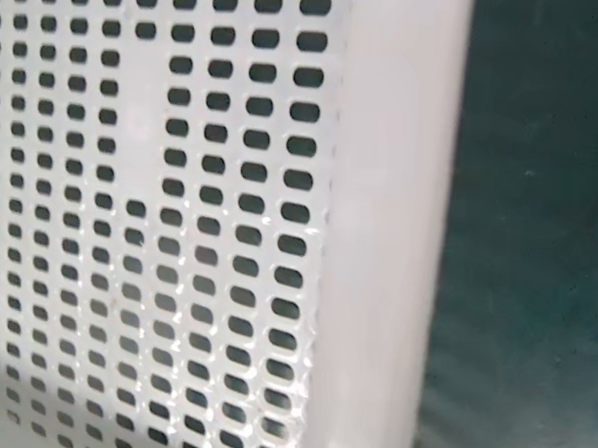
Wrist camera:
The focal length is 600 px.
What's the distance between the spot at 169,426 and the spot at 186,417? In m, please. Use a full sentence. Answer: Taking depth into account, the spot at 169,426 and the spot at 186,417 are 0.008 metres apart.
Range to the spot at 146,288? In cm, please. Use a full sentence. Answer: The spot at 146,288 is at a depth of 20.8 centimetres.
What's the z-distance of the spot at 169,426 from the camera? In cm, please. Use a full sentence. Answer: Relative to the camera, the spot at 169,426 sits at a depth of 20.6 centimetres.
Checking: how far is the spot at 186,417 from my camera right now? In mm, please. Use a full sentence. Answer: Measured from the camera, the spot at 186,417 is 203 millimetres away.
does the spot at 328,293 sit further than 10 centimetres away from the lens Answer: No
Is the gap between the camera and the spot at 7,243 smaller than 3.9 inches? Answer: No
